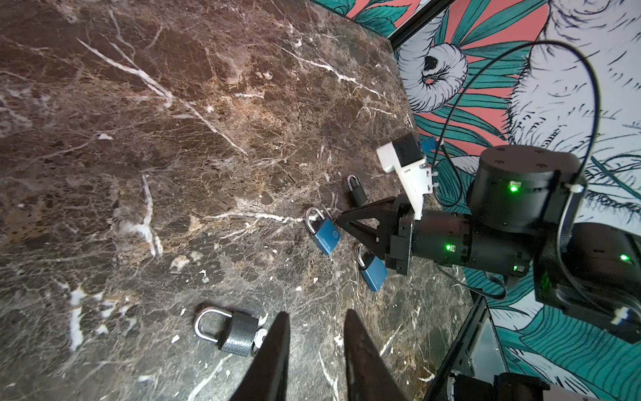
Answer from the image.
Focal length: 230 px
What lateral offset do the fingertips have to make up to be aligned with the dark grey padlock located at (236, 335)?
7.2 centimetres to the left
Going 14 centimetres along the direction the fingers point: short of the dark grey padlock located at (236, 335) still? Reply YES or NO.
NO
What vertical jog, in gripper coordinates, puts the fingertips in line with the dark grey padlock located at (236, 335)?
12.1 centimetres down
